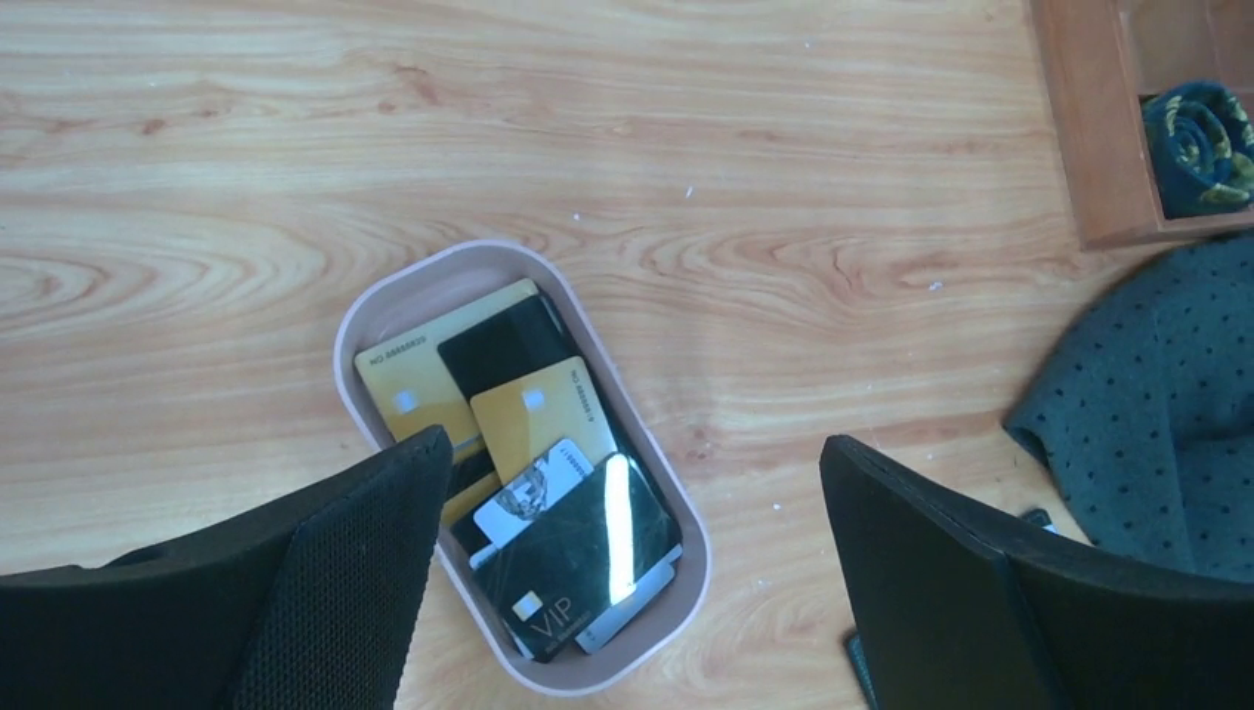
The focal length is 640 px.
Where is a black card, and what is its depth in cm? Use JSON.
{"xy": [564, 573], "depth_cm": 28.4}
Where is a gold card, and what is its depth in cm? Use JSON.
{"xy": [541, 410], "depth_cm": 28.8}
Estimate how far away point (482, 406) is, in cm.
28.0
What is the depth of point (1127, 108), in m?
0.388
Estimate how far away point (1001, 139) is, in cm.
41.7
